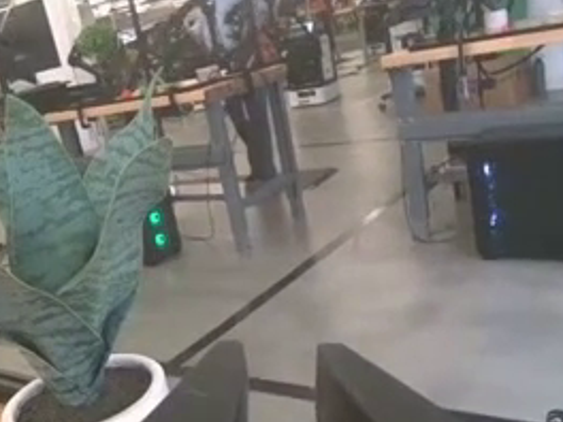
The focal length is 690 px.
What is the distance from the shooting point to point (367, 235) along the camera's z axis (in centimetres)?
360.0

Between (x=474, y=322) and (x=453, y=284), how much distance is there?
0.37 meters

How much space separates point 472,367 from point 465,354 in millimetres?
84

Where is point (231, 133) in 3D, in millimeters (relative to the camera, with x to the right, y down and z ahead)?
(-288, -430, 3893)

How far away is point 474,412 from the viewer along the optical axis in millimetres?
1946

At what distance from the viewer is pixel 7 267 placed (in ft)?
1.12

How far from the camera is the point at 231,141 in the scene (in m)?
3.69

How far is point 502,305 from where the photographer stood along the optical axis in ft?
8.38

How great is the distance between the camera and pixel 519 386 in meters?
2.03

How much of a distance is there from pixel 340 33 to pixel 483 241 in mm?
2072

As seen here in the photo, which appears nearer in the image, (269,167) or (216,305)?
(216,305)

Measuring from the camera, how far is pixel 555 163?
9.290ft

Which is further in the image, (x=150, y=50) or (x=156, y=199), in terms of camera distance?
(x=150, y=50)

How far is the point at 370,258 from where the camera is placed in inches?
129.06

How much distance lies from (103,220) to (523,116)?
10.096 feet

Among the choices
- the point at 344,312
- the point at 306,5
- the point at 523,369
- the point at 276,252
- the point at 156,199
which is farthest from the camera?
the point at 306,5

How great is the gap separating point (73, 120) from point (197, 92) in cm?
73.5

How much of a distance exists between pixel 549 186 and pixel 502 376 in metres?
1.04

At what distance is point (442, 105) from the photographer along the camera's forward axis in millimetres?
3610

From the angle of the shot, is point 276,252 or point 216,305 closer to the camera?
point 216,305

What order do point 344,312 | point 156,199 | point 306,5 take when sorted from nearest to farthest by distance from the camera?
point 156,199, point 344,312, point 306,5

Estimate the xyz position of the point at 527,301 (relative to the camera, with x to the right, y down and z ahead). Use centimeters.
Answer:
(88.7, 33.3, 255.9)

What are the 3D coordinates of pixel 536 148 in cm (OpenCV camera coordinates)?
(100.6, -24.4, 285.8)
